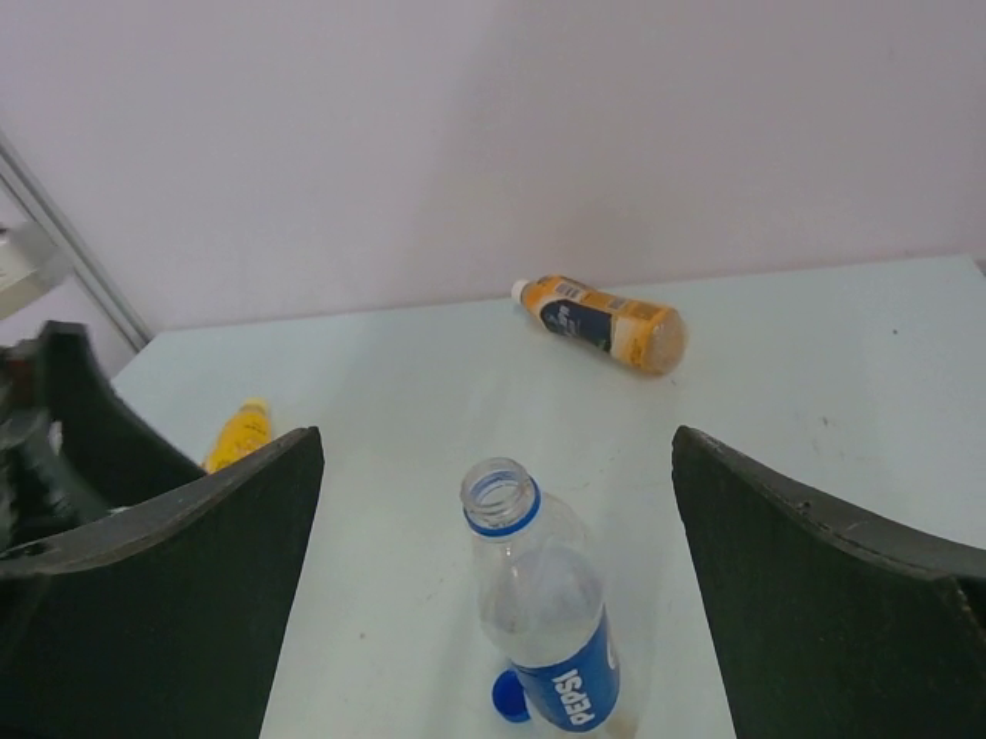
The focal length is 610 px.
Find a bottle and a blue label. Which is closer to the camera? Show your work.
Bottle: pixel (641, 334), depth ~ 55.7 cm
Blue label: pixel (573, 692), depth ~ 27.5 cm
Comparison: 27.5 < 55.7
Answer: blue label
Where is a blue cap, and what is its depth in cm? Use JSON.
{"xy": [504, 696], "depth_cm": 38.6}
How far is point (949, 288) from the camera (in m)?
0.577
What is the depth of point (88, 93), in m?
0.711
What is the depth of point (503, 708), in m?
0.381
